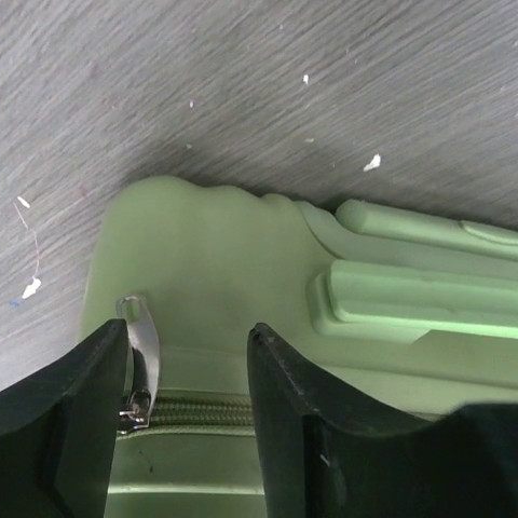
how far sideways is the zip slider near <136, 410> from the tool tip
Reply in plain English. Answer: The side offset from the fingertips to the zip slider near <136, 410> works out to 1.4 cm to the left.
